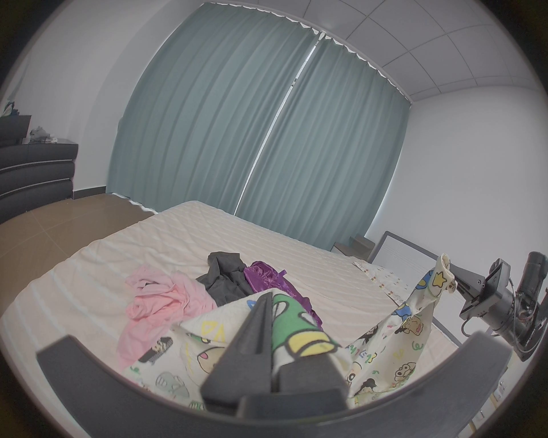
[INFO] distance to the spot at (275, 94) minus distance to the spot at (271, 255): 37 centimetres
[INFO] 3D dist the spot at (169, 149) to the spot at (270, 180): 108 centimetres
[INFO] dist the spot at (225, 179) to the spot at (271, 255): 91 centimetres
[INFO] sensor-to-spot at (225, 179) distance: 135 centimetres
